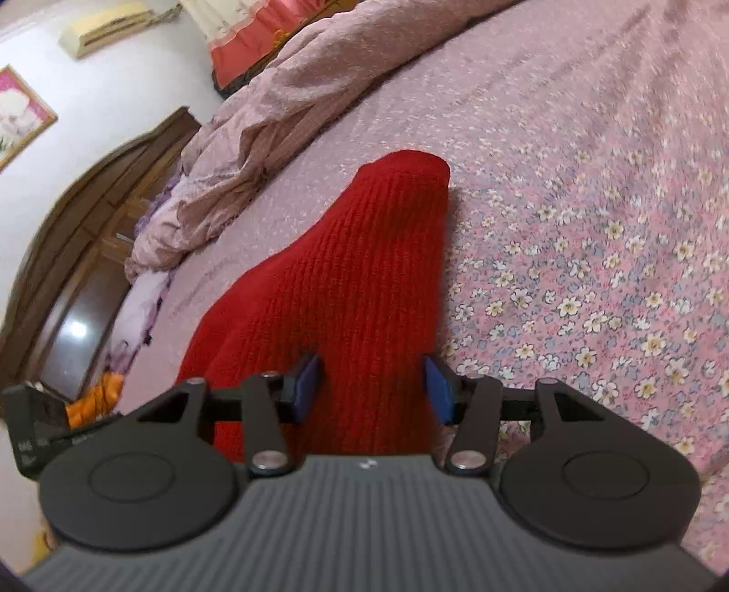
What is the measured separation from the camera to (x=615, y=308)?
12.3 cm

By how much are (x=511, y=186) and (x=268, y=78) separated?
0.602 meters

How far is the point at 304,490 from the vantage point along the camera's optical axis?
0.160ft

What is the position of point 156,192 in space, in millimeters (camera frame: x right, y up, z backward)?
(-1094, 463, -1455)

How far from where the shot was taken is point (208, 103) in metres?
2.068

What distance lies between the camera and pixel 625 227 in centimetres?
13.4

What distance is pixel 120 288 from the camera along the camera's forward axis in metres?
1.136

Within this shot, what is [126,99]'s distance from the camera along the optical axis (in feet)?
4.908

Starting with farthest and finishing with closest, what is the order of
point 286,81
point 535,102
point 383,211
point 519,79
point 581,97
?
point 286,81 > point 519,79 > point 535,102 > point 581,97 > point 383,211

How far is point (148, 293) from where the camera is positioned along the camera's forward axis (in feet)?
3.086

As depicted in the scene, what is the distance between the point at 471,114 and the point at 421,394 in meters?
0.277

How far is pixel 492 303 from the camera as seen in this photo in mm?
173

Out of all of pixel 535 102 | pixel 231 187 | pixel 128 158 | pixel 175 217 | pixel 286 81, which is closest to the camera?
pixel 535 102

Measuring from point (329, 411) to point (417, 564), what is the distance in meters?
0.097

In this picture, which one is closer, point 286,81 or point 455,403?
point 455,403

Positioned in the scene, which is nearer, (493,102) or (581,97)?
(581,97)

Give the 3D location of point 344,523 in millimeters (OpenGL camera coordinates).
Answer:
(-4, -37, -42)

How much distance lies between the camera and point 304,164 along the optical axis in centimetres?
58.0

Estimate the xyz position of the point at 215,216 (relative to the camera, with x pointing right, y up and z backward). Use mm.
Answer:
(-364, 155, -735)

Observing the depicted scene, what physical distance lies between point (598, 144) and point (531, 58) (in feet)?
0.639

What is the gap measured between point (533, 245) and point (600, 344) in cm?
7.1

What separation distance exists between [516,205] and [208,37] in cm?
286.6

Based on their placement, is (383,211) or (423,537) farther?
(383,211)
